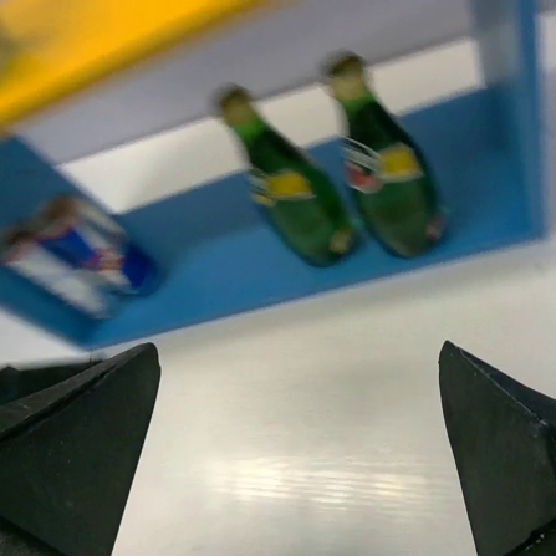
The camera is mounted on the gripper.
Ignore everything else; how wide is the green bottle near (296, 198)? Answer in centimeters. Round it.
About 5 centimeters
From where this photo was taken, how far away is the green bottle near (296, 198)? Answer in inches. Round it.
About 16 inches
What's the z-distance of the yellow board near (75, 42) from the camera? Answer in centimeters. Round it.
About 29 centimeters
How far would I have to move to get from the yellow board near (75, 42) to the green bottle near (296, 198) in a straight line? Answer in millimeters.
About 183 millimeters
